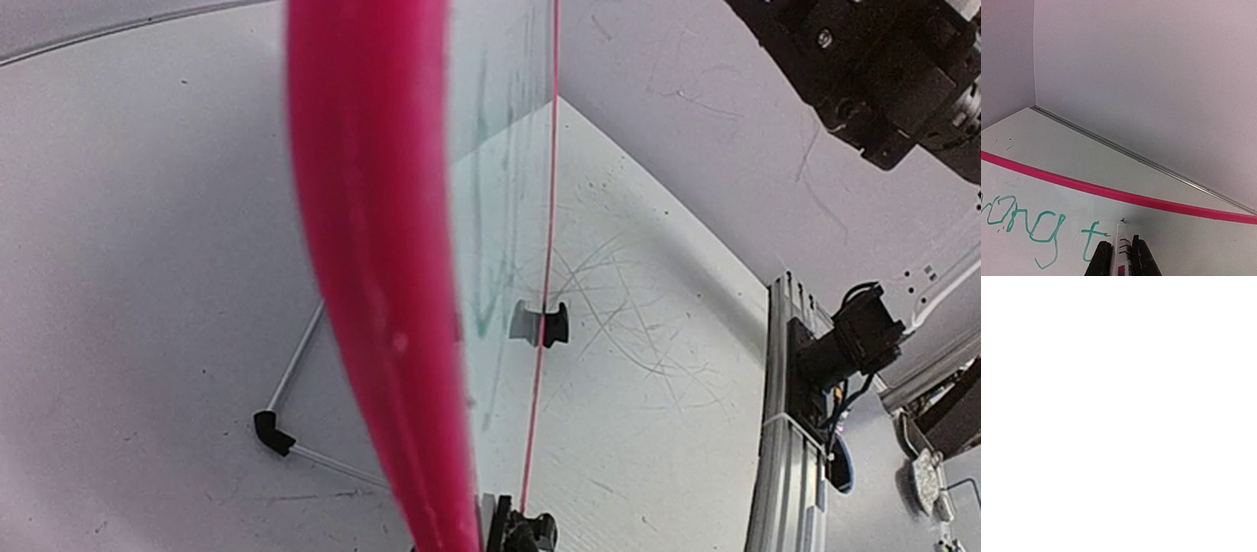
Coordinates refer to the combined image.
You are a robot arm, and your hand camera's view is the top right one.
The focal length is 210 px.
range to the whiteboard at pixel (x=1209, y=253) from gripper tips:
0.100 m.
